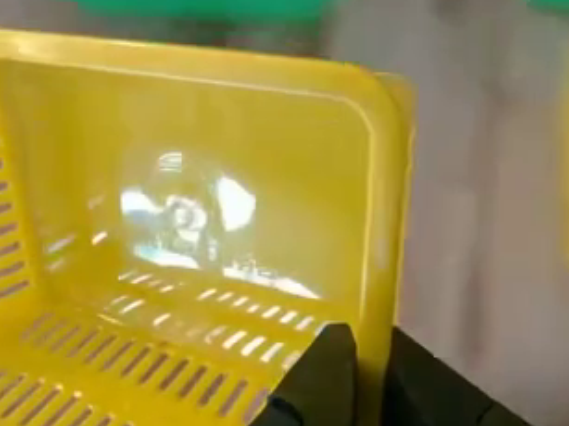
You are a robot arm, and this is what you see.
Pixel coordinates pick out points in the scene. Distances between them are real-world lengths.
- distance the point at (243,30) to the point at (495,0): 14 cm
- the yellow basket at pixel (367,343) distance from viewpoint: 9 cm
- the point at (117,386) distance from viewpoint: 17 cm
